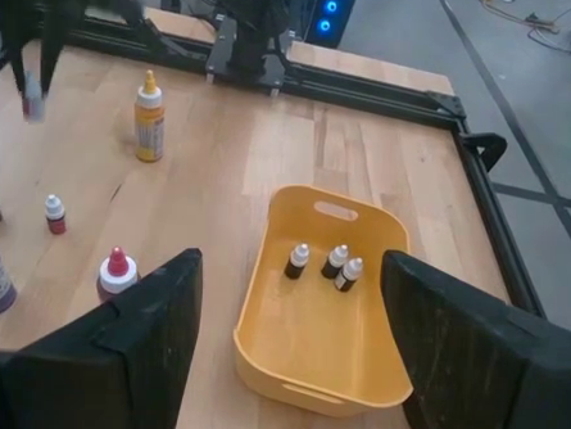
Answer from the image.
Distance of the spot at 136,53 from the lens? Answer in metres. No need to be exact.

0.65m.

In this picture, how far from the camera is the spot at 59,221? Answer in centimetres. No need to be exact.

41cm.

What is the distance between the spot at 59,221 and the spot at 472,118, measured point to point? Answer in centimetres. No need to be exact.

263cm.

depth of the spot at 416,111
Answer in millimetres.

721mm.

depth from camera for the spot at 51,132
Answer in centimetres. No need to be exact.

51cm.

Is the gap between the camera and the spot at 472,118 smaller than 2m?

Nope.

